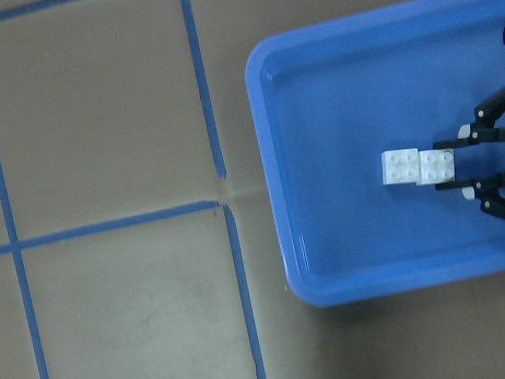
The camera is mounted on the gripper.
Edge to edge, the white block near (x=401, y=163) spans 34mm.
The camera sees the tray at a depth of 525mm.
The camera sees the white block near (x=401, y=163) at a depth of 501mm.
